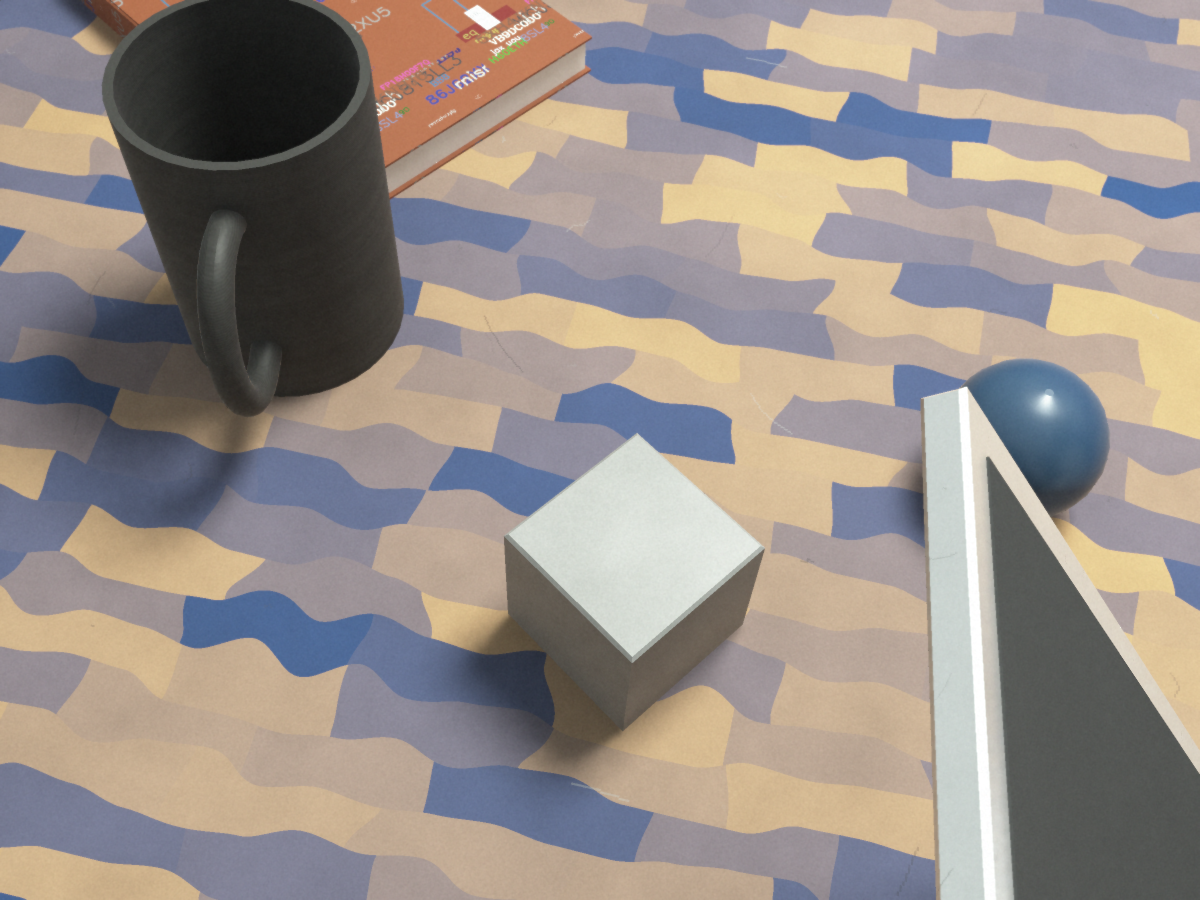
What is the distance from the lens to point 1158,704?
298 millimetres

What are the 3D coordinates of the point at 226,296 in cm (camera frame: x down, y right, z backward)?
(-4.1, -10.0, -35.3)

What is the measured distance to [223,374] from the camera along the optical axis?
365 mm

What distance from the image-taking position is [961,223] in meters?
0.490

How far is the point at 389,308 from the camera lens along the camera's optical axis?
1.434ft

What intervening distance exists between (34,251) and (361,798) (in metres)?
0.238

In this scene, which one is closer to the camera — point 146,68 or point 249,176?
point 249,176

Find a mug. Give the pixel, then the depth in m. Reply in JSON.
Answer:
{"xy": [265, 208], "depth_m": 0.364}

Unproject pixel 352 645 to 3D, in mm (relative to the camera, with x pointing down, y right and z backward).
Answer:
(58, -73, -390)

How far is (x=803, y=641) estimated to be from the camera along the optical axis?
396 mm

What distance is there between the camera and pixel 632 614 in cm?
34.3

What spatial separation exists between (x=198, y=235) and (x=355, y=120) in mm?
56

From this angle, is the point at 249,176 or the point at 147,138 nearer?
the point at 249,176

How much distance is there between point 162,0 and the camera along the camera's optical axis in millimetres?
517

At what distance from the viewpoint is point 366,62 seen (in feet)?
1.227

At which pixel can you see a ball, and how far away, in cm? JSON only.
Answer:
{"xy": [1046, 426], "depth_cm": 38.3}

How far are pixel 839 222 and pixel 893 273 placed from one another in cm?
3.0

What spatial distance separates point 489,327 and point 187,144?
114mm

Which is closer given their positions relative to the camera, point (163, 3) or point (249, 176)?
point (249, 176)
